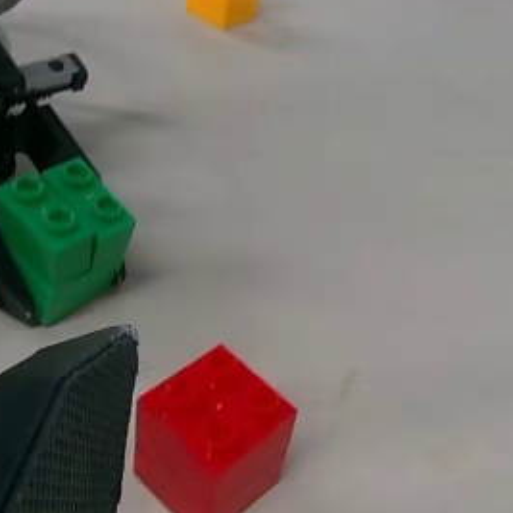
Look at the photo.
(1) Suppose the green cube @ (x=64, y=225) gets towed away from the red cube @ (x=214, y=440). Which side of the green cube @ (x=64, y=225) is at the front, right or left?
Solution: Left
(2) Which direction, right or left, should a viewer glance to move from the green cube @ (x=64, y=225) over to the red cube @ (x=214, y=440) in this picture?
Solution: Right
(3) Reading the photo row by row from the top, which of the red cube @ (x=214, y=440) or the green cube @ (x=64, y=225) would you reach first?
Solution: The green cube
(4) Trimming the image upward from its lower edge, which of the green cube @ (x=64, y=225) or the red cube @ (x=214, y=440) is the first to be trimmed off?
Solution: The red cube
